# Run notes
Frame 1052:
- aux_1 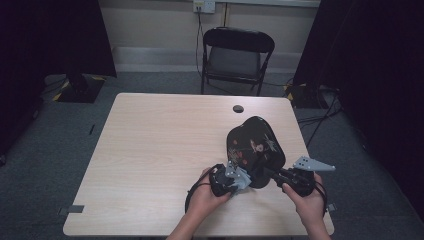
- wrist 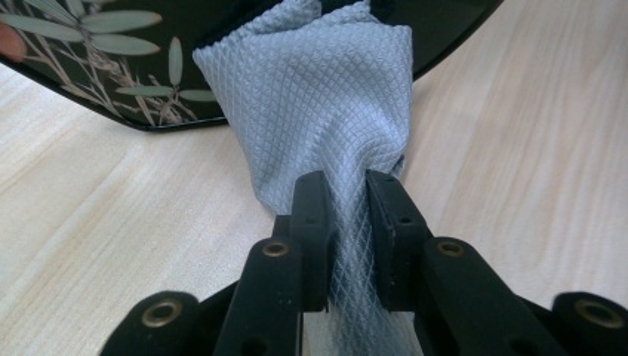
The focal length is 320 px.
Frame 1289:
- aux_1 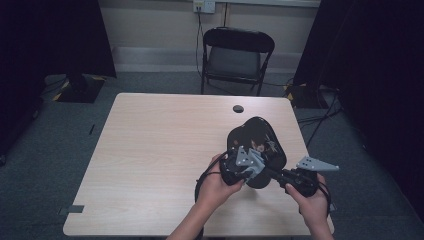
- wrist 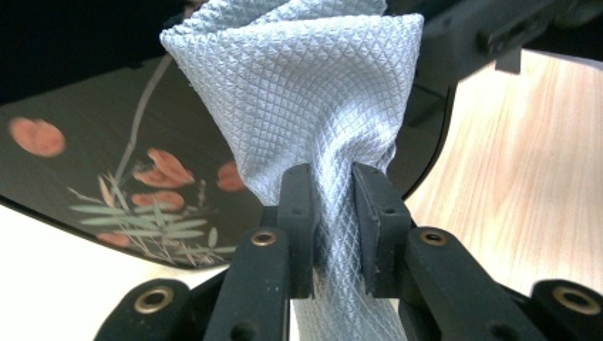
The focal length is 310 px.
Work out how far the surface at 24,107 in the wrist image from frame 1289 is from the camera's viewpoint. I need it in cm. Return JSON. {"result_cm": 9.8}
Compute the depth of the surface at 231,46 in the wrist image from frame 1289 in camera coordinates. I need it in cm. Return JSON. {"result_cm": 7.6}
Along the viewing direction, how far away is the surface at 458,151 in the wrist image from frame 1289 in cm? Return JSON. {"result_cm": 23.1}
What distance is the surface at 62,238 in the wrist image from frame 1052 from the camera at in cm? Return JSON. {"result_cm": 11.6}
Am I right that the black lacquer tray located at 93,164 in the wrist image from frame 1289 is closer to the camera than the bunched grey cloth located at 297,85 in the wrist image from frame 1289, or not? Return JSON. {"result": false}
